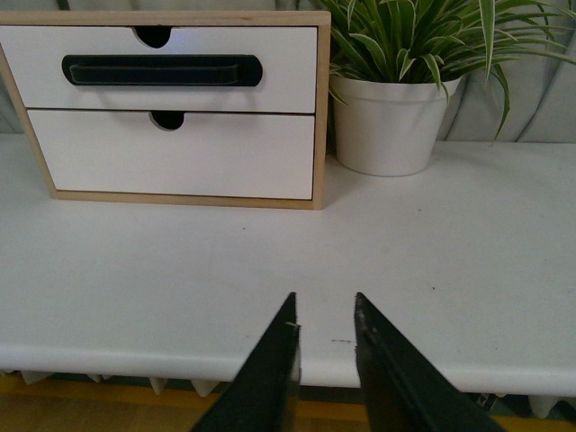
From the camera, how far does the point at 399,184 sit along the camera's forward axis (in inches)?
19.73

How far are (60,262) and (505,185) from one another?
554 millimetres

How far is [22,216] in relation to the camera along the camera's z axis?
432 mm

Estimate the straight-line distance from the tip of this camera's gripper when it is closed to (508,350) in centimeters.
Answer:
23.6

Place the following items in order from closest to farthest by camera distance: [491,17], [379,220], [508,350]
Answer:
[508,350]
[491,17]
[379,220]

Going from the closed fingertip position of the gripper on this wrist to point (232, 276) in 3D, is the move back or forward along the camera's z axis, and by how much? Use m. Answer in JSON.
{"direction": "forward", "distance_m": 0.235}

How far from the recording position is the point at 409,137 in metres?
0.477

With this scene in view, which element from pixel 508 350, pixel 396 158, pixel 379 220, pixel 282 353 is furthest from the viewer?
pixel 396 158

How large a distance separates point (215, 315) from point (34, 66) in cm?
31.6

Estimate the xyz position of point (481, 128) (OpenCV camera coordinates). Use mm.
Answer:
(339, -162, 624)

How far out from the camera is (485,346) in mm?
265

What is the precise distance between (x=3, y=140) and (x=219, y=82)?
0.574 metres

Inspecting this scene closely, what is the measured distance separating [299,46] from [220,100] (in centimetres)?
9.6

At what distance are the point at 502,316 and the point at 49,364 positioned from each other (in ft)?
1.162

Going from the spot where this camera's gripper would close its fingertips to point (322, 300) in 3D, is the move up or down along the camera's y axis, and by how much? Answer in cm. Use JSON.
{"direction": "down", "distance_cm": 4.6}

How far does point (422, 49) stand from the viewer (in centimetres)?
42.7

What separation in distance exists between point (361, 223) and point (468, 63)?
0.825 feet

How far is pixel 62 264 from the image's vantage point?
355 millimetres

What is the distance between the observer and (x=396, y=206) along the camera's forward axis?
44.6 cm

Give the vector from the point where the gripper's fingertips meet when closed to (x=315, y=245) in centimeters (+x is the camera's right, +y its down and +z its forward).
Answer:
(2.1, 0.4, 27.7)

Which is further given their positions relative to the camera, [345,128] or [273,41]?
[345,128]

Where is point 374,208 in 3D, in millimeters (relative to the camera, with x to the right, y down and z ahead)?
(107, -15, 442)

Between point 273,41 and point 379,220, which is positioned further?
point 379,220

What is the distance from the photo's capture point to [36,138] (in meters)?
0.409

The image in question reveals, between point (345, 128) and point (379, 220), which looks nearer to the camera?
point (379, 220)

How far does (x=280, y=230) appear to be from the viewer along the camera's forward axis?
39.9 centimetres

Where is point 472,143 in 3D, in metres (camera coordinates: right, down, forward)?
(0.330, -0.137, 0.636)
